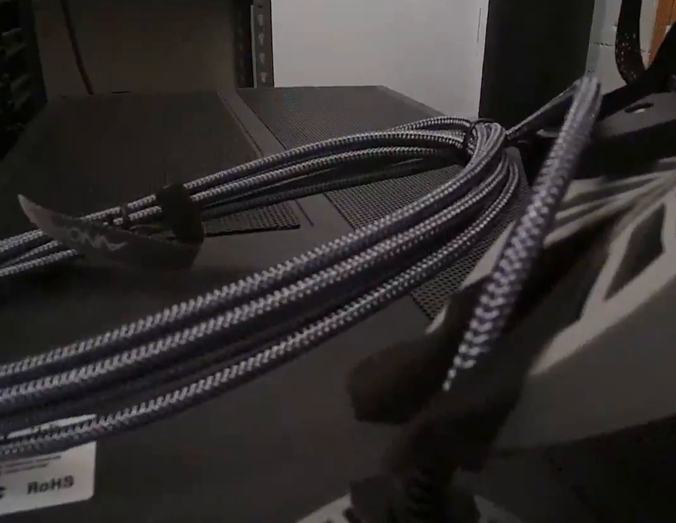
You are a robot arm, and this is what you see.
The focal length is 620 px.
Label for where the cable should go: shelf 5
I want to know how far the coil at [98, 357] is from pixel [155, 276]. In inches, please.
Answer: 4.5
Is pixel [185, 434] nearer to the camera than pixel [361, 329], or the other way round?
Answer: pixel [185, 434]
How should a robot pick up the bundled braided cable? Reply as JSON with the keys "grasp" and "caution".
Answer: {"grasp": "close the gripper around several strands of the bundle together", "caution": "lift slowly so the loops do not snag or pull loose"}
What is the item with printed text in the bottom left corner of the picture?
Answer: A white label
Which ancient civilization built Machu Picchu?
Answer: Machu Picchu was built by the Inca.
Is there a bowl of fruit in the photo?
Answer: No, there is no bowl of fruit in the photo.
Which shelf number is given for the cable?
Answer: The cable should go on shelf 5.
